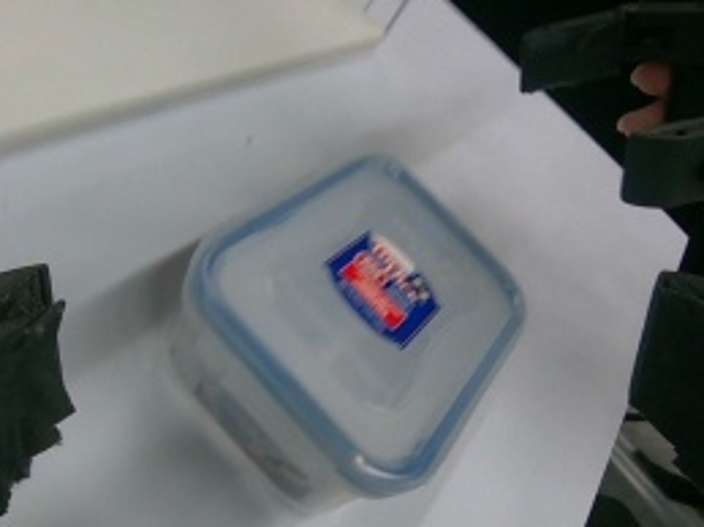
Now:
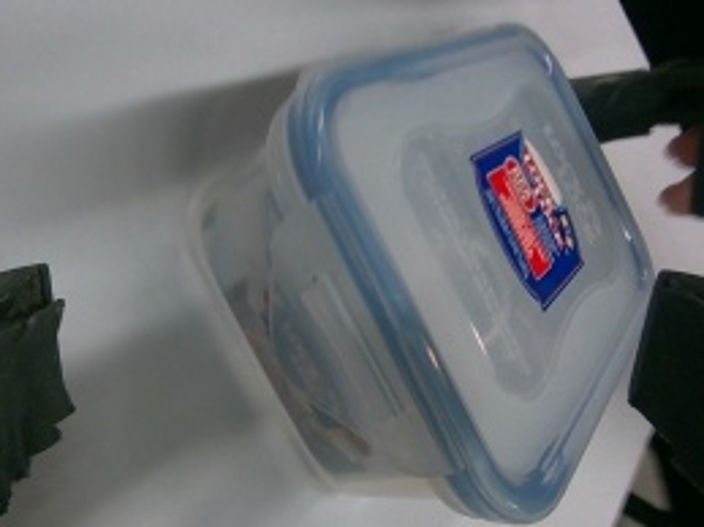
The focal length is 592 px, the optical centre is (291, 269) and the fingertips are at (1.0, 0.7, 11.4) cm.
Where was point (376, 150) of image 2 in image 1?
[250, 282]
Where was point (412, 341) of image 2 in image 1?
[292, 393]
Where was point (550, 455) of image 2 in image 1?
[423, 442]
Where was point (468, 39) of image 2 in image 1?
[317, 183]
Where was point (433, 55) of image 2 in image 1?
[289, 207]
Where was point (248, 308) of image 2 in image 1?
[208, 399]
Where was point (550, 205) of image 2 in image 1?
[402, 274]
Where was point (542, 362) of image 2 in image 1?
[404, 383]
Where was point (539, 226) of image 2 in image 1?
[392, 292]
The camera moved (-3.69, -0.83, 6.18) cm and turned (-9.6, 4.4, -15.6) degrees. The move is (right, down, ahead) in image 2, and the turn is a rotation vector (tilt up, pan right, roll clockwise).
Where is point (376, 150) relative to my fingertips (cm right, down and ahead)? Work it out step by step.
In image 1: (250, 282)
Lens distortion: small
Without the rotation = (250, 282) rotated by (9.6, -4.4, 15.6) degrees = (215, 165)
Parallax in x = 215 - 376 = -161 px
Pixels from centre = 215 - 291 = -76 px
Depth = (focal length * move right - pixels from centre * move ahead) / parallax = (592 * (-3.69) - (-76) * 6.18) / (-161) = (-2184.48 - (-469.68)) / (-161) = -1714.8 / (-161) = 10.7 cm
Right of the camera = (x - centre x) * depth / focal length = (376 - 291) * 10.7 / 592 = 1.5 cm
Down from the camera = (y - centre y) * depth / focal length = (150 - 269) * 10.7 / 592 = -2.2 cm
From the fingertips = (right, down, depth) - fingertips = (1.5, -2.2, 10.7) - (1.0, 0.7, 11.4) = (0.5, -2.9, -0.7) cm
Between the fingers? no
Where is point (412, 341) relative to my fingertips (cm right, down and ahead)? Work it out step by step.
In image 1: (292, 393)
Lens distortion: small
Without the rotation = (292, 393) rotated by (9.6, -4.4, 15.6) degrees = (228, 283)
Parallax in x = 228 - 412 = -184 px
Pixels from centre = 228 - 291 = -63 px
Depth = (focal length * move right - pixels from centre * move ahead) / parallax = (592 * (-3.69) - (-63) * 6.18) / (-184) = (-2184.48 - (-389.34)) / (-184) = -1795.14 / (-184) = 9.8 cm
Right of the camera = (x - centre x) * depth / focal length = (412 - 291) * 9.8 / 592 = 2.0 cm
Down from the camera = (y - centre y) * depth / focal length = (341 - 269) * 9.8 / 592 = 1.2 cm
From the fingertips = (right, down, depth) - fingertips = (2.0, 1.2, 9.8) - (1.0, 0.7, 11.4) = (1.0, 0.5, -1.6) cm
Between the fingers? yes
